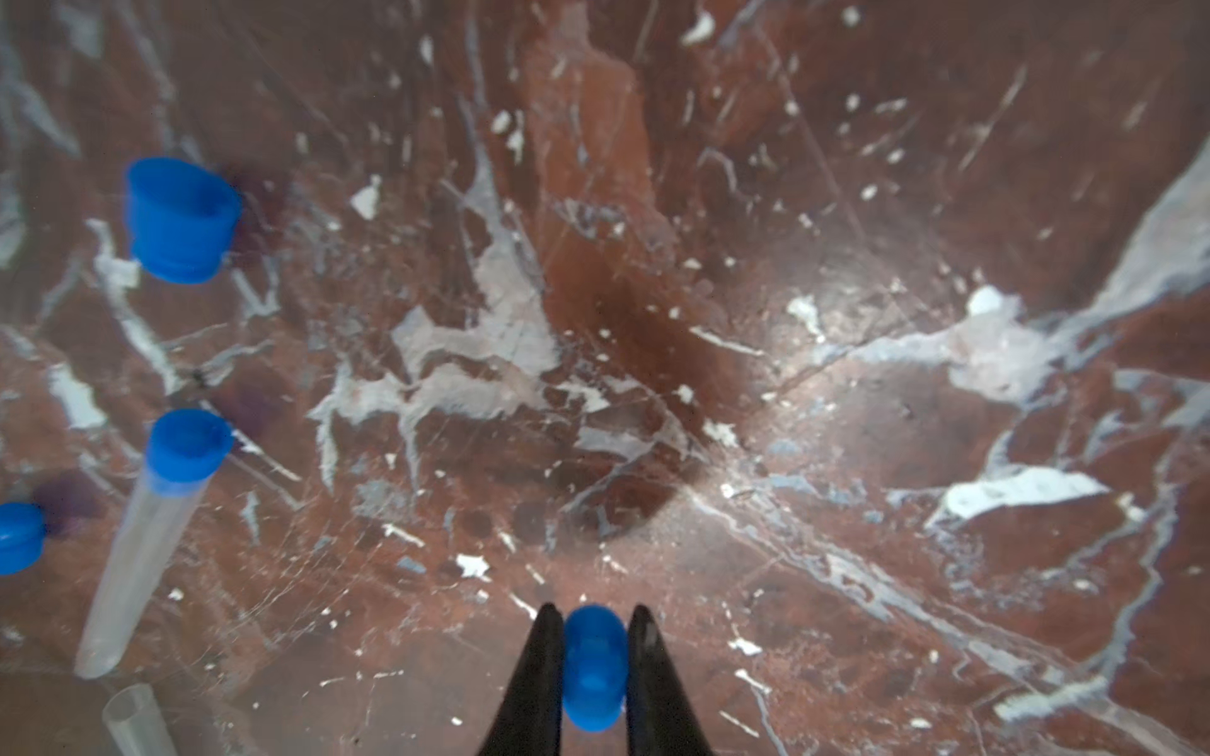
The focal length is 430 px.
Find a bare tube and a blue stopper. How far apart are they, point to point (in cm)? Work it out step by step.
Bare tube: pixel (132, 717), depth ≈ 19.7 cm
Blue stopper: pixel (183, 206), depth ≈ 8.1 cm
Difference in the image plane ≈ 22.2 cm
Depth difference = 19.7 - 8.1 = 11.6 cm
Straight-line distance = √(difference in the image plane² + depth difference²) = √(22.2² + 11.6²) = 25.0 cm
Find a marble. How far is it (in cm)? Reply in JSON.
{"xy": [712, 310], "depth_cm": 8.4}
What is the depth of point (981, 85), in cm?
6.4
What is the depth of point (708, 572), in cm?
11.2
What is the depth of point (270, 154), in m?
0.086
